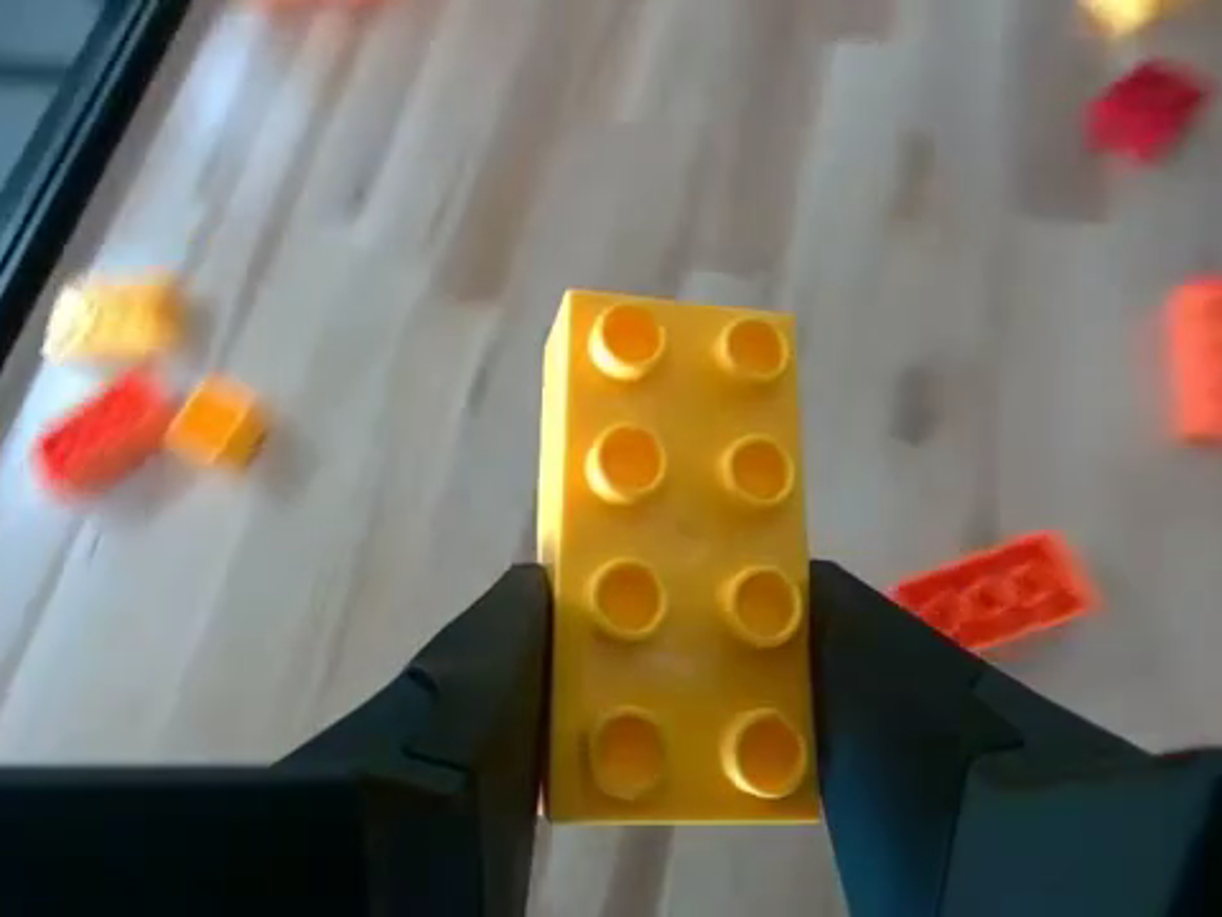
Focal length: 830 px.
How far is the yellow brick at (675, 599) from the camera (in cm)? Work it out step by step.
Physical span ≈ 6.2 cm
Edges: (666, 301), (682, 823)
Apparent span = √((682 − 666)² + (823 − 301)²) = 522 px
Distance from the camera = focal length × physical span / apparent span = 830 × 6.2 / 522 = 9.9 cm
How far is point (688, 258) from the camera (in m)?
0.391
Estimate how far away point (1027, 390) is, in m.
0.336
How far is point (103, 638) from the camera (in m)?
0.380
